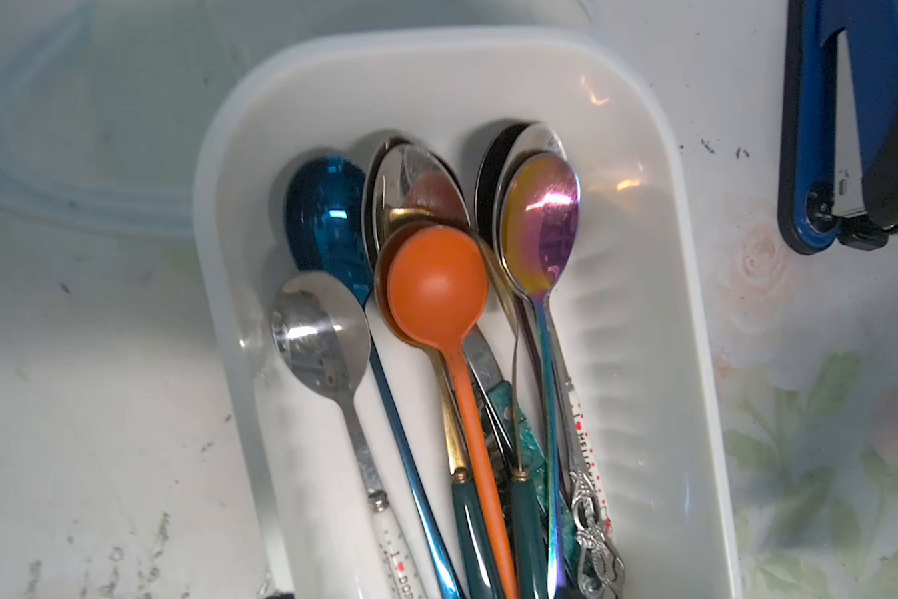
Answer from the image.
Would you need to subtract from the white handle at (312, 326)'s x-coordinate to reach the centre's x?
no
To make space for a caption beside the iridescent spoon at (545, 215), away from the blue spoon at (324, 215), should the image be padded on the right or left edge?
right
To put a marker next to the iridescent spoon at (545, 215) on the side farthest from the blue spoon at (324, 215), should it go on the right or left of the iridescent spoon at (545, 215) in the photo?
right
